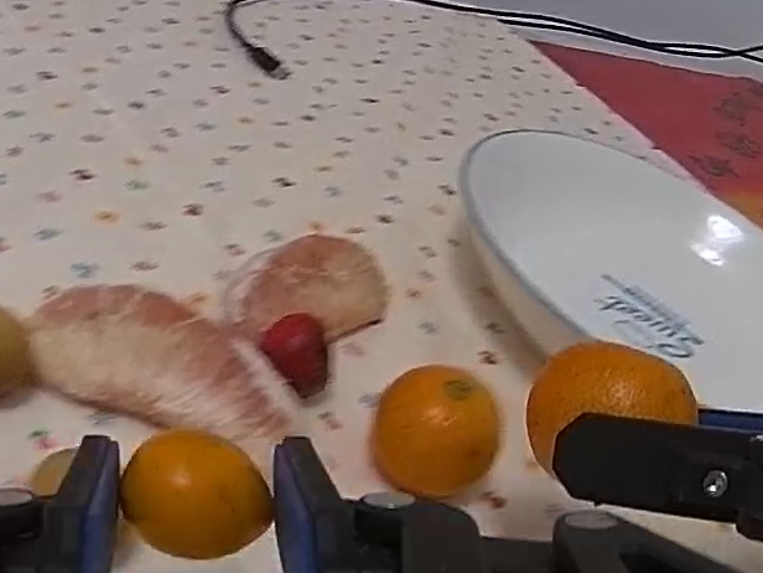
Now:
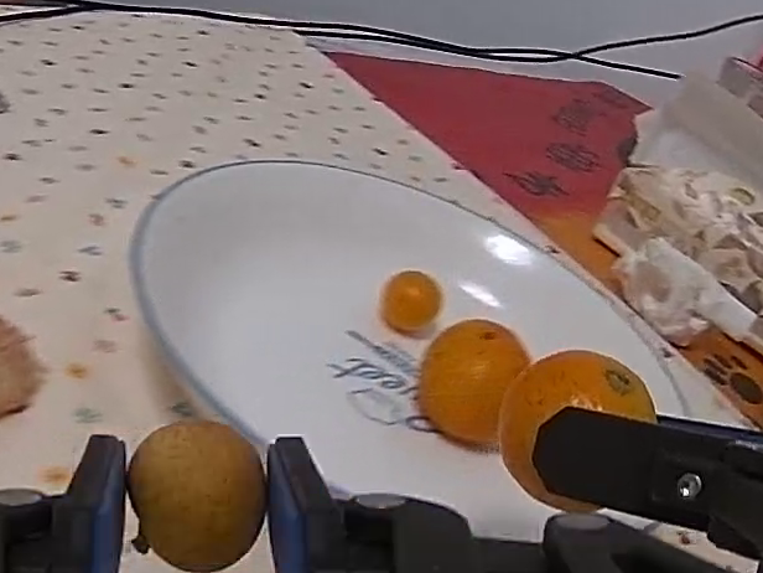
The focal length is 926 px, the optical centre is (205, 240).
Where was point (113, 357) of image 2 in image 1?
[435, 285]
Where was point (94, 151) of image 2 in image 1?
[373, 117]
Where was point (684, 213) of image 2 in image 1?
out of view
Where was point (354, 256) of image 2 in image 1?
[601, 214]
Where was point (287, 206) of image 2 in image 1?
[552, 169]
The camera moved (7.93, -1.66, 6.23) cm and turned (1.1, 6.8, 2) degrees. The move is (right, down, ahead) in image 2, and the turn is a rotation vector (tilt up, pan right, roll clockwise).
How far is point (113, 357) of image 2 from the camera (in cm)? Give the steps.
Same point in image 1: (435, 285)
Lens distortion: small
Without the rotation = (435, 285) rotated by (-1.1, -6.8, -2) degrees = (323, 296)
Disparity in x = 323 - 113 = 210 px
Pixels from centre = 323 - 205 = 118 px
Depth = (focal length * move right - pixels from centre * move ahead) / disparity = (926 * 7.93 - 118 * 6.23) / 210 = (7343.18 - 735.14) / 210 = 6608.04 / 210 = 31.5 cm
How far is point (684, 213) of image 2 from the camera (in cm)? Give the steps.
Same point in image 1: out of view, so can't triangulate
Depth by eye ≈ 47.9 cm
